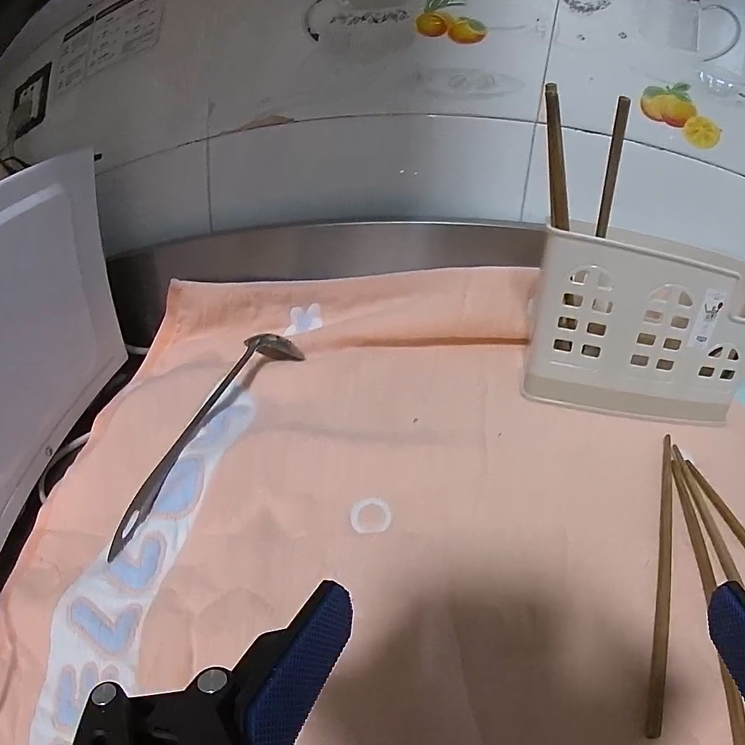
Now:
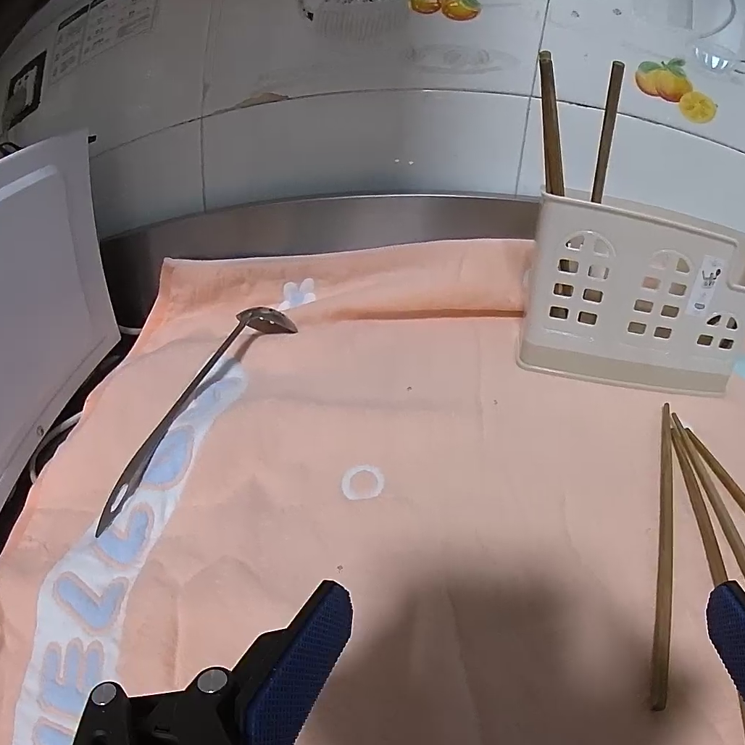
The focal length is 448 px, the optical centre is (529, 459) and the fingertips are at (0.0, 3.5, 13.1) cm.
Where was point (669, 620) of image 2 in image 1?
[666, 650]
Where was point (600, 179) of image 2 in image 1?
[605, 213]
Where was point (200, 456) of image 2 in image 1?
[211, 486]
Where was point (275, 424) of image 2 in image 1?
[284, 454]
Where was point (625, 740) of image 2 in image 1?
out of view
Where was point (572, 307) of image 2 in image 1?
[576, 340]
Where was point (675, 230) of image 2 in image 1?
[678, 264]
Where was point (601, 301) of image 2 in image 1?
[605, 334]
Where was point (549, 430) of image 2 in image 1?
[552, 462]
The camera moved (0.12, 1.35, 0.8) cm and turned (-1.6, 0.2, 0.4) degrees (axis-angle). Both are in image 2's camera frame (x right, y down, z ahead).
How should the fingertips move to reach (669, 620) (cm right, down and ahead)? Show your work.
Same point in image 1: (666, 650)
Lens distortion: too large to triangulate
Depth ≈ 20.7 cm
Right of the camera ≈ 7.0 cm
Down from the camera ≈ 8.1 cm
Offset = (right, down, depth) - fingertips = (7.0, 8.1, 20.7) - (0.0, 3.5, 13.1) = (7.0, 4.6, 7.6) cm
If I closed now, would that point be between the fingertips? no
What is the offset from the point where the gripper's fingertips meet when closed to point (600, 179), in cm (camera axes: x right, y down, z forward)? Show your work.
Same point in image 1: (605, 213)
Lens distortion: too large to triangulate
Depth ≈ 24.9 cm
Right of the camera ≈ 4.6 cm
Down from the camera ≈ -18.3 cm
Offset = (right, down, depth) - fingertips = (4.6, -18.3, 24.9) - (0.0, 3.5, 13.1) = (4.6, -21.8, 11.8) cm
If I closed now, would that point be between the fingertips? no
